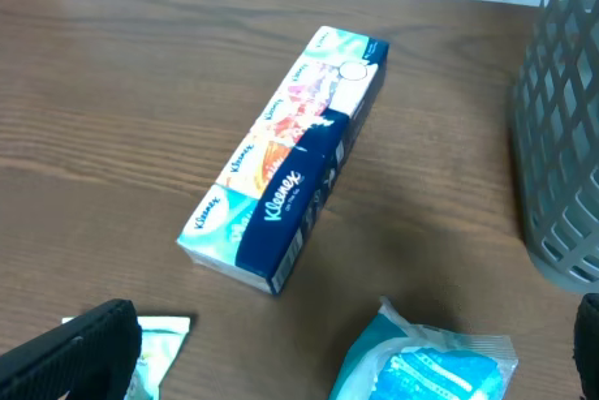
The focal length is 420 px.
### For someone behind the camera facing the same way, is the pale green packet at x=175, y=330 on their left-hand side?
yes

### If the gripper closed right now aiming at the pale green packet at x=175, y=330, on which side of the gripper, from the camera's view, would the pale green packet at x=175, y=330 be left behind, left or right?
left

